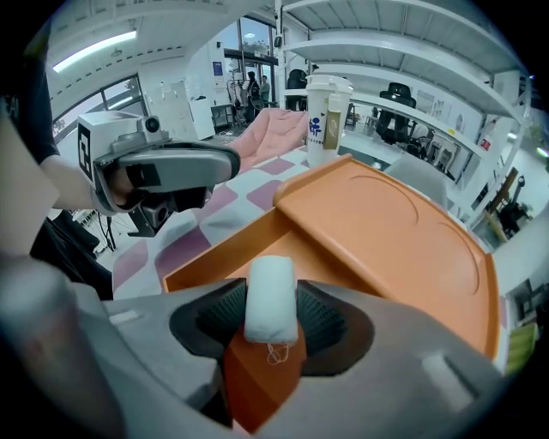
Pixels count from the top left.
**Question:** Which sits further from the lens, the surface at (184, 183) or the surface at (184, 111)?
**Answer:** the surface at (184, 111)

**Question:** Which is nearest the camera out of the surface at (238, 219) and the surface at (339, 221)?
**Answer:** the surface at (339, 221)

**Question:** Work out how far the surface at (184, 111) is from the surface at (238, 219). No need to be exact.
**Answer:** ~392 cm

